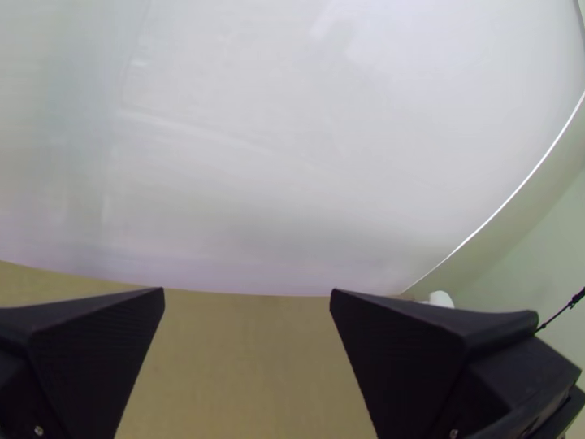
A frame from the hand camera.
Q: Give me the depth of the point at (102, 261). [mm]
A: 528 millimeters
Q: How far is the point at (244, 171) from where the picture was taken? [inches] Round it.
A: 19 inches
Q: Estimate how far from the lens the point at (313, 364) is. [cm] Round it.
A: 52 centimeters
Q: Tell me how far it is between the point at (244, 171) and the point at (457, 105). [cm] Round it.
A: 48 centimeters
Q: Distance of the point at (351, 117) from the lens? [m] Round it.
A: 0.46 meters
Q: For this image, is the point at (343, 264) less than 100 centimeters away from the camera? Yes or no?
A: yes
